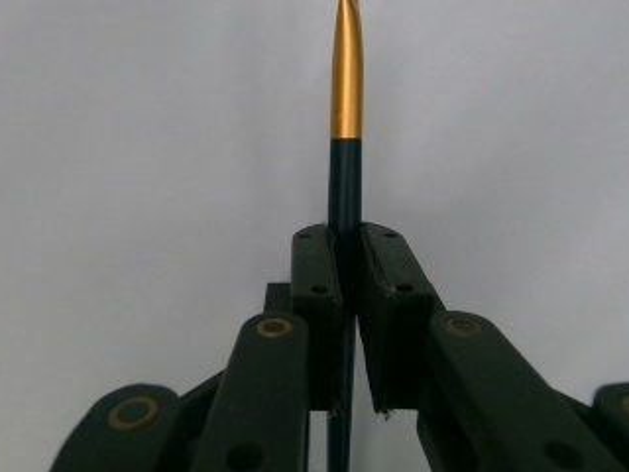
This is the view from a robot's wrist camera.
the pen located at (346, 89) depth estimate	8.5 cm
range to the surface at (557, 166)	13.4 cm
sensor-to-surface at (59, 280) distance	12.9 cm
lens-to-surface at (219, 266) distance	13.1 cm
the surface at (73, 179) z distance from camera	12.8 cm
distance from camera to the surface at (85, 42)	12.6 cm
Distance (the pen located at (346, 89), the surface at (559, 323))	10.4 cm
